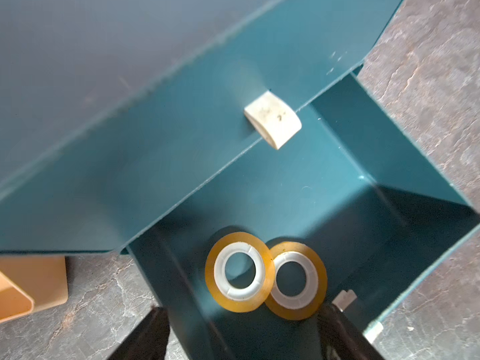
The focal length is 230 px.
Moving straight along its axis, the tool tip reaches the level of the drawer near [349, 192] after 4.5 in.
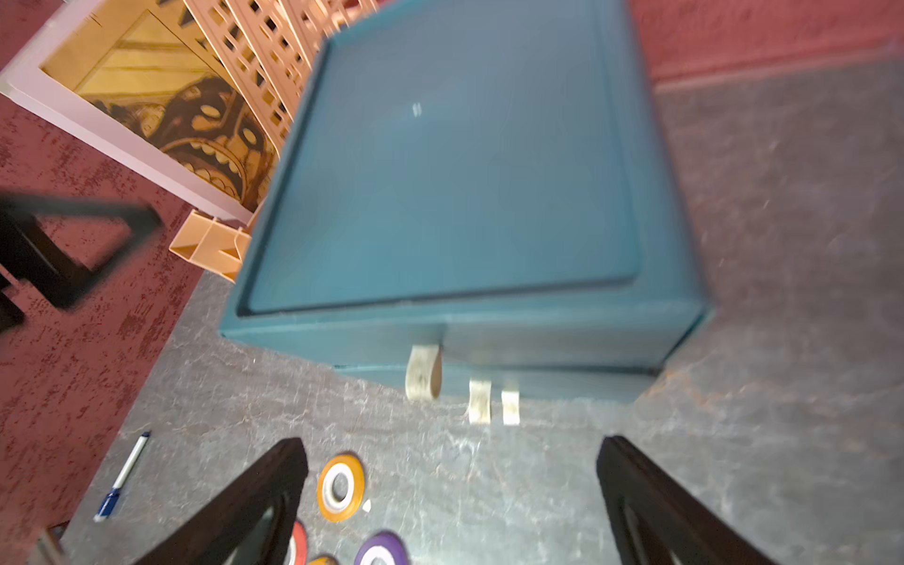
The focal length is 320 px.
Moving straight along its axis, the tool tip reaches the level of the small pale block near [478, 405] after 3.0 in.
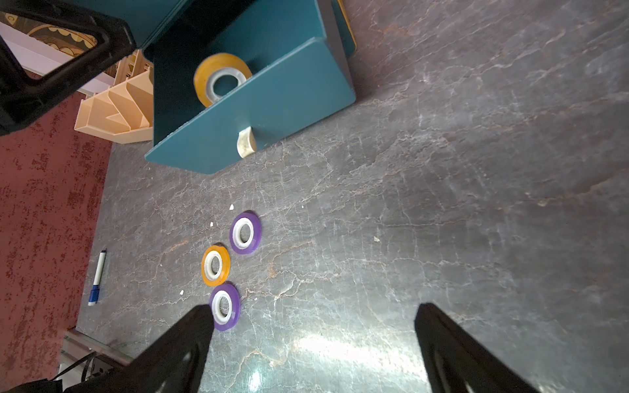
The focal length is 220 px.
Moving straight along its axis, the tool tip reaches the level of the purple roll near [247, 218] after 7.7 in.
